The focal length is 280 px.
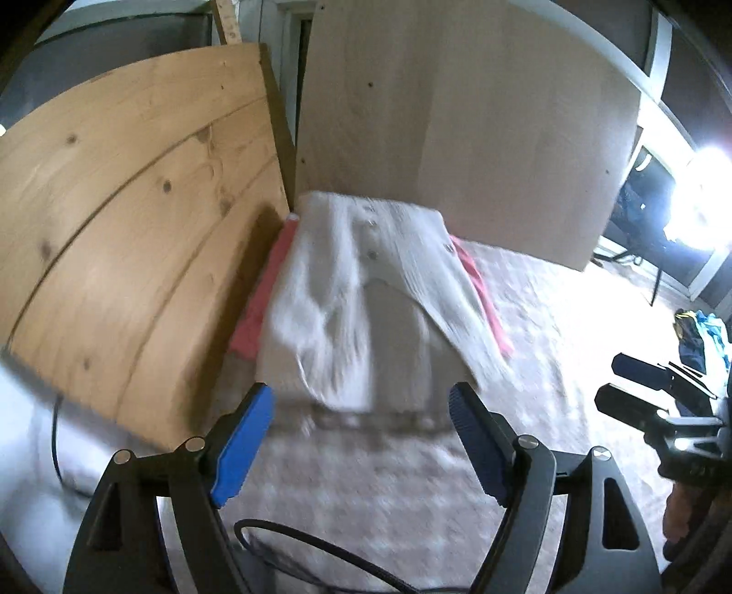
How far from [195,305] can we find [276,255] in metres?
0.121

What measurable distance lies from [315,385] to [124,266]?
15.9 cm

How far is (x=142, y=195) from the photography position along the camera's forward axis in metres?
0.141

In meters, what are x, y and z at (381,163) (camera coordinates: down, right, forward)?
(-0.191, 0.025, 0.340)

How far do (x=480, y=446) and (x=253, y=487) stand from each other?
184 millimetres

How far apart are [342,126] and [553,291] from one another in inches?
15.29

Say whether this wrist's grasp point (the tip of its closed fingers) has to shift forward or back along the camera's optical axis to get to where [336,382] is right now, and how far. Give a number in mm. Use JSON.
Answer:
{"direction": "forward", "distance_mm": 69}

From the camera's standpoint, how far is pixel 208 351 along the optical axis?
222 millimetres

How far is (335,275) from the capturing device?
0.241 metres

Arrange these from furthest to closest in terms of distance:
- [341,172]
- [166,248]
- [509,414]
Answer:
[341,172]
[509,414]
[166,248]

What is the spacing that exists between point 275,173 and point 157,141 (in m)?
0.196

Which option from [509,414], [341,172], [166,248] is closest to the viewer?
[166,248]

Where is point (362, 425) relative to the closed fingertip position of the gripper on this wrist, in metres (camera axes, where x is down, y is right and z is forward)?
(0.064, 0.000, 0.089)

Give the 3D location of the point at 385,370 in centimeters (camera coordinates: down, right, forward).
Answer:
(5.1, 1.9, 22.2)

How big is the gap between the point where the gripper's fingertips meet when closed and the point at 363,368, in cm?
8.7

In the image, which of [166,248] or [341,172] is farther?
[341,172]

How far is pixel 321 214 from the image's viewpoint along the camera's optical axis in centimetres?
26.9

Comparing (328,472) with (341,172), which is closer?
(328,472)

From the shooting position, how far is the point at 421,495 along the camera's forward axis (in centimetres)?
18.5

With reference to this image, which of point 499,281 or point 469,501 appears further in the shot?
point 499,281

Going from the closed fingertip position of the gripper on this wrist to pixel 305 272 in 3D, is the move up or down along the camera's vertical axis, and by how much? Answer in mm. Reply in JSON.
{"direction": "up", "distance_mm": 65}

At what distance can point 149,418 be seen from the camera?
150mm

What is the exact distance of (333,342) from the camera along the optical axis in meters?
0.217

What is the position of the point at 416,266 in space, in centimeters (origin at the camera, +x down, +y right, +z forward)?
(-3.8, 5.0, 25.6)

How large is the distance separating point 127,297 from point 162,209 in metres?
0.072

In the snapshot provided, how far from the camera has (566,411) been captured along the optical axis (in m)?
0.239

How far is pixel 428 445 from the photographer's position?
0.213 meters
